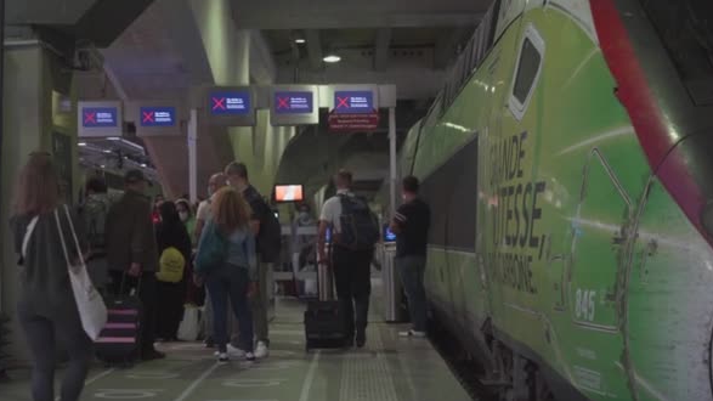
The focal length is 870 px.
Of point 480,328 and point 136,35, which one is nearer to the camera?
point 480,328

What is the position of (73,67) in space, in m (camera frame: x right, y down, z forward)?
(-2.49, -1.17, 7.66)

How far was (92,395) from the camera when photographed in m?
6.04

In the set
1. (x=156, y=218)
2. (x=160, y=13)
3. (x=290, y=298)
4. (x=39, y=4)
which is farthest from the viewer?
(x=290, y=298)

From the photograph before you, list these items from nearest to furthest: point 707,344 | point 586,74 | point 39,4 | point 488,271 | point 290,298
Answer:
point 707,344, point 586,74, point 488,271, point 39,4, point 290,298

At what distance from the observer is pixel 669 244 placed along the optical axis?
104 inches

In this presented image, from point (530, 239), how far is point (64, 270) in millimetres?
2340

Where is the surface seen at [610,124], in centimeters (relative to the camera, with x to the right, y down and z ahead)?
(88, -26, 303)

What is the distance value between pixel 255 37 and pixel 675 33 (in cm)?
1870

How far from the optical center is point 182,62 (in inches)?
608

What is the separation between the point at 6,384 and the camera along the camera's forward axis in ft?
20.7

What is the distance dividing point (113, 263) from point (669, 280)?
5599 mm

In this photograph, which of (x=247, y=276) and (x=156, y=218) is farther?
(x=156, y=218)

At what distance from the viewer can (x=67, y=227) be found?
4.52 meters

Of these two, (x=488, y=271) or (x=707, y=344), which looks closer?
(x=707, y=344)

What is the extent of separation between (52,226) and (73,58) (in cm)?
358

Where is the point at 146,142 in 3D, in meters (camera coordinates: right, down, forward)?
(-4.39, -1.20, 18.20)

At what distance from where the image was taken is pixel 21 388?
617cm

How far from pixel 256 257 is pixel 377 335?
2262mm

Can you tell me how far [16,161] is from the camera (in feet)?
22.7

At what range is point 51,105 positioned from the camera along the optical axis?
712cm

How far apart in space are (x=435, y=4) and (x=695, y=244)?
15.2 meters

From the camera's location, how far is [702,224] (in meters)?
2.55
